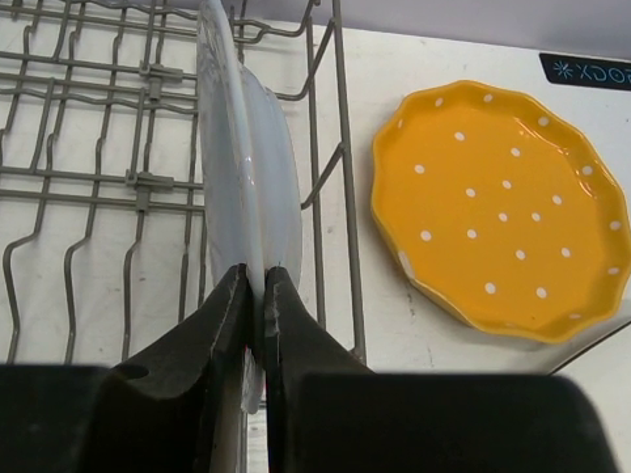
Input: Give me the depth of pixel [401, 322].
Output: 327 mm or so.
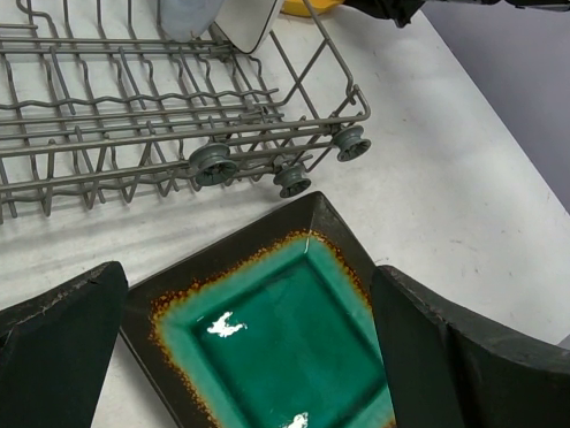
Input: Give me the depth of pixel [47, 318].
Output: 96 mm or so.
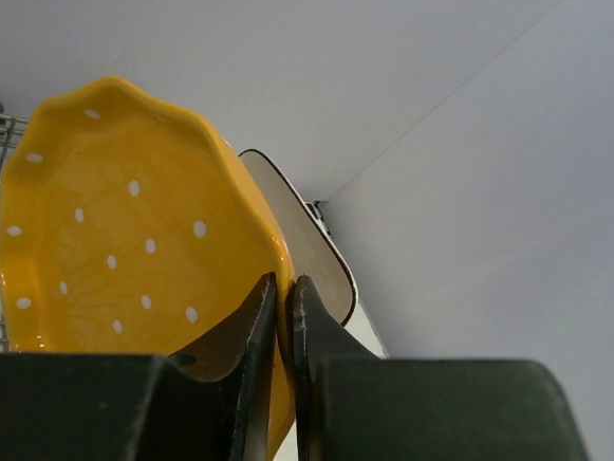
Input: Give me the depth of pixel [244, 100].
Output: 470 mm or so.
